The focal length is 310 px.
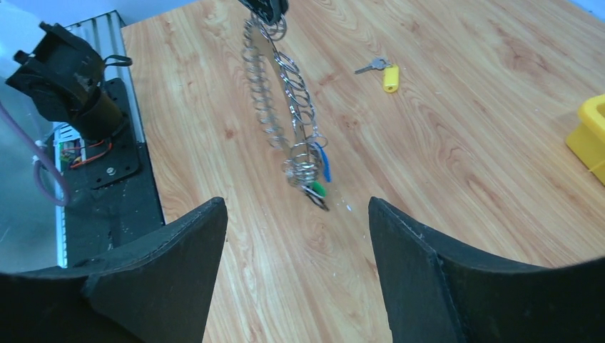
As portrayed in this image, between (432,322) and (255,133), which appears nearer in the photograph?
(432,322)

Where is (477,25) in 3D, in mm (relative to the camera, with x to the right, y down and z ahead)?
(290, -234, 493)

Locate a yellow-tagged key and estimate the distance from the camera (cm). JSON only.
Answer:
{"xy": [390, 78], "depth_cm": 44.5}

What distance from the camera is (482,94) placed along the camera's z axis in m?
0.425

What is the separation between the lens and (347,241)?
1.137 ft

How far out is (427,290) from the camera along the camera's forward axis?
70mm

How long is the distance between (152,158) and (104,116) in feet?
0.272

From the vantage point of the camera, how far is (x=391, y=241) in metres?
0.100

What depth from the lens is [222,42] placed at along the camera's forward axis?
1.754ft

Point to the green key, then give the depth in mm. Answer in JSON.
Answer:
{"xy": [316, 190], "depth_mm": 362}

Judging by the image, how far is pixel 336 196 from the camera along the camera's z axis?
374mm

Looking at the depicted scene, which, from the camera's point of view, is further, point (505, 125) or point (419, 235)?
point (505, 125)

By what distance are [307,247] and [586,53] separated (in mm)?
490

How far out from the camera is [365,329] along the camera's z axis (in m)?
0.302

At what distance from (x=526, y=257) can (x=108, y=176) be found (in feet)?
1.681

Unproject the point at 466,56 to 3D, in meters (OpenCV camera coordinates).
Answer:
(0.254, -0.172, 0.462)

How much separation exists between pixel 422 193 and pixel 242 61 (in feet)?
1.144

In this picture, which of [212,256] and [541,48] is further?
[541,48]

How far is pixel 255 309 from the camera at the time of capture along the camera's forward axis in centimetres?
32.2

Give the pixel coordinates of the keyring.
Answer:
[285,93]
